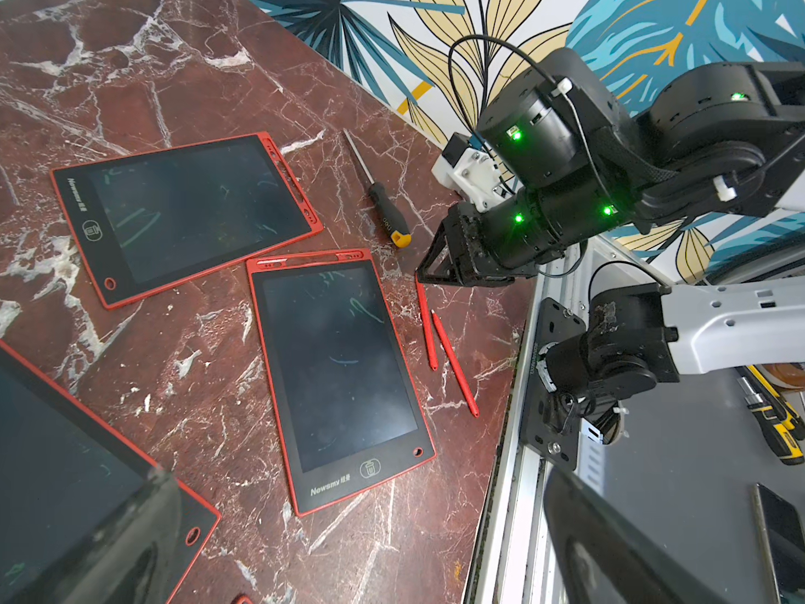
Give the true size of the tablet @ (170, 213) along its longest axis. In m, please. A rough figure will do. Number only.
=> 0.22
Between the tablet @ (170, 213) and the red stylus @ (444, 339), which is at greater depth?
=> red stylus
